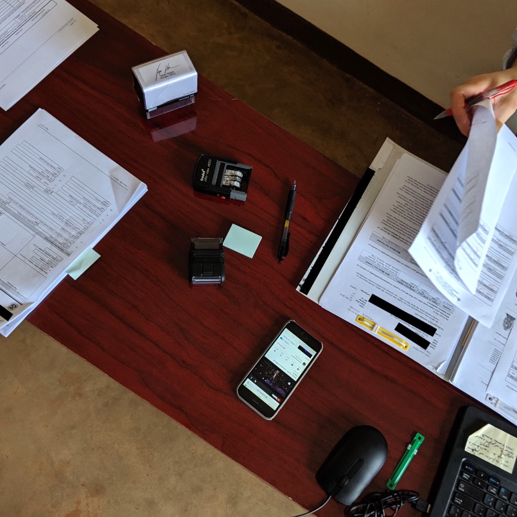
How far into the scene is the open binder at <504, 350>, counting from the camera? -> 104.6 cm
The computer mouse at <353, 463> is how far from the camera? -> 96.8 cm
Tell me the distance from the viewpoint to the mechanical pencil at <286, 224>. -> 108.1 cm
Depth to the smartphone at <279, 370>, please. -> 100.5 cm
